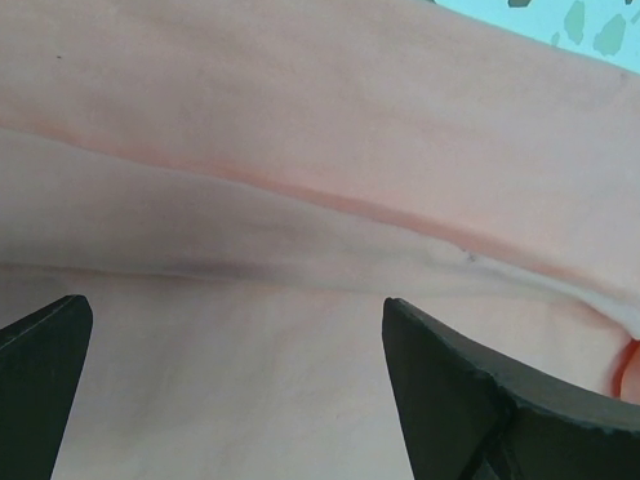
<question>Is the pointing axis of your fingers within 1cm of the cloth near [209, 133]?</question>
<answer>No.</answer>
<question>tcp to the cloth along the approach axis, how far
Use centimeters.</question>
<answer>5.8cm.</answer>
